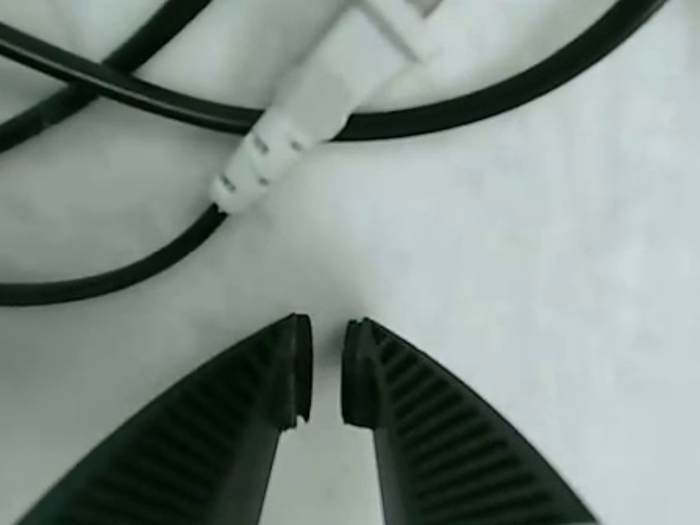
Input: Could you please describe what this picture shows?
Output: A dark, ribbed two-fingered gripper is held over a pale surface, with black cables and a white connector lying near the top.
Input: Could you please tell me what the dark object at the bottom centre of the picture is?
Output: It is a gripper with two dark, ribbed fingers.
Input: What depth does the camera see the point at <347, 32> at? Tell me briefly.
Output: The depth is 8.7 centimeters.
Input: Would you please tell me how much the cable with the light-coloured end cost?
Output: I'm sorry, but I can't tell its price from the photo.
